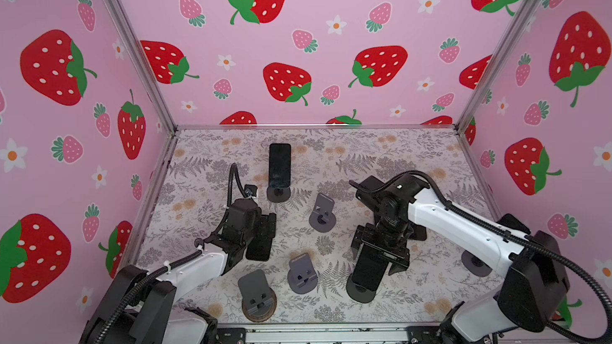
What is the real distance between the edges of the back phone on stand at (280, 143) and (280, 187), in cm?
14.0
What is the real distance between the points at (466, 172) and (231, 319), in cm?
91.3
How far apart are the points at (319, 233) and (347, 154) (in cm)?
34.7
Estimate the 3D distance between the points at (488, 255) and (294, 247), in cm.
56.1
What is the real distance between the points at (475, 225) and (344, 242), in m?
0.49
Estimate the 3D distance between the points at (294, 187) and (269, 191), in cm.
8.4
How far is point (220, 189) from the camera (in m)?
1.05
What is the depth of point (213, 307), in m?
0.81
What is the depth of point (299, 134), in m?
1.21
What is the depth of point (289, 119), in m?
1.25
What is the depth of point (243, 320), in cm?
79.4
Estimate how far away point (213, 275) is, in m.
0.60
